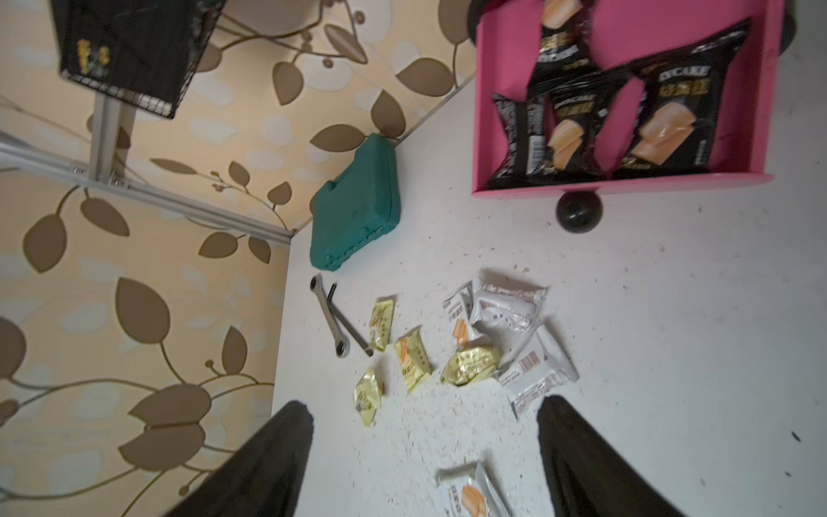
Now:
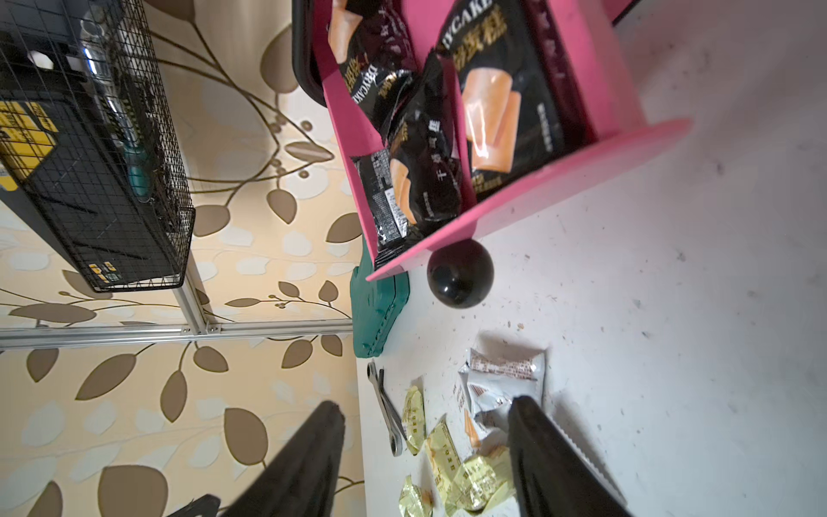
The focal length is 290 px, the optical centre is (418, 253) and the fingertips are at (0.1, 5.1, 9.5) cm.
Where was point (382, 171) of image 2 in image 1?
[533, 120]
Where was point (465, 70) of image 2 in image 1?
[667, 98]
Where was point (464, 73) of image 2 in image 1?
[665, 99]
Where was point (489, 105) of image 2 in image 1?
[671, 125]
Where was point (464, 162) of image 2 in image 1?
[607, 143]
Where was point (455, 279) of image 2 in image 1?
[582, 213]
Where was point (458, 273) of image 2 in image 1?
[586, 210]
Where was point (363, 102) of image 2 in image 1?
[546, 64]
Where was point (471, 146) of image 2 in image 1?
[641, 140]
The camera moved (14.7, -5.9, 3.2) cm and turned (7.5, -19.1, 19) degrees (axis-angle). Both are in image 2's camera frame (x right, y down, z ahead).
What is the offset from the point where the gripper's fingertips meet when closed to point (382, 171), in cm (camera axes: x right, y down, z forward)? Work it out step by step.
In image 1: (533, 120)
Lens distortion: small
Without the rotation = (533, 120) rotated by (-7.5, 19.1, -19) degrees = (598, 94)
Shift in x = 598 - 382 = 216 px
Pixels from centre = 598 - 418 = 180 px
Depth = (focal length × move right - pixels from centre × move ahead) / shift = (290 × 14.7 - 180 × 3.2) / 216 = (4263 - 576) / 216 = 3687 / 216 = 17.1 cm
Right of the camera ≈ -2.1 cm
Down from the camera ≈ -4.5 cm
Offset = (right, down, depth) - fingertips = (-2.1, -4.5, 17.1) - (0.1, 5.1, 9.5) = (-2.2, -9.6, 7.6) cm
Between the fingers? no
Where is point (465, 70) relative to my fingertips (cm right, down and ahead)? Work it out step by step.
In image 1: (667, 98)
Lens distortion: small
Without the rotation = (667, 98) rotated by (-7.5, 19.1, -19) degrees = (772, -16)
Shift in x = 772 - 465 = 307 px
Pixels from centre = 772 - 418 = 354 px
Depth = (focal length × move right - pixels from centre × move ahead) / shift = (290 × 14.7 - 354 × 3.2) / 307 = (4263 - 1132.8) / 307 = 3130.2 / 307 = 10.2 cm
Right of the camera ≈ 1.6 cm
Down from the camera ≈ -6.0 cm
Offset = (right, down, depth) - fingertips = (1.6, -6.0, 10.2) - (0.1, 5.1, 9.5) = (1.5, -11.1, 0.7) cm
Between the fingers? no
